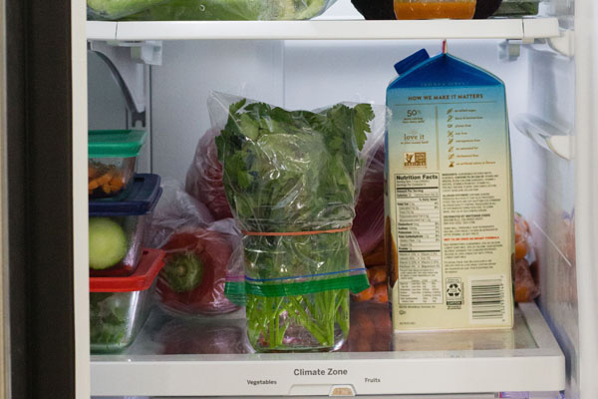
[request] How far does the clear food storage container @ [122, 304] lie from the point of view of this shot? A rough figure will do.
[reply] It's 0.99 m away.
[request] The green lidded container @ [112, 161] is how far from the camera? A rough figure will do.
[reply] Estimated at 0.97 m.
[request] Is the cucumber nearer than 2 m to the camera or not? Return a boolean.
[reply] True
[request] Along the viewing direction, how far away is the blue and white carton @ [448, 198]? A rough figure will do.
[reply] 1.00 m, roughly.
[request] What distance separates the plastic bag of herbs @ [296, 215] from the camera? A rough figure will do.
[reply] It's 0.95 m away.
